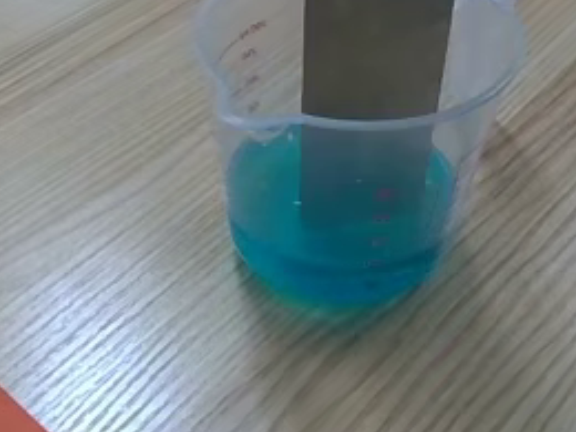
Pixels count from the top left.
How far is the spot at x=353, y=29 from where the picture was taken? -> ~24.0 cm
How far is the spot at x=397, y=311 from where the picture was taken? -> ~28.6 cm
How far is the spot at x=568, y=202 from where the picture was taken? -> ~32.2 cm
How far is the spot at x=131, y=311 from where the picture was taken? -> ~28.3 cm
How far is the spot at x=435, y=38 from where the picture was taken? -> ~24.3 cm
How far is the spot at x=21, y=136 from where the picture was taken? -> ~34.5 cm
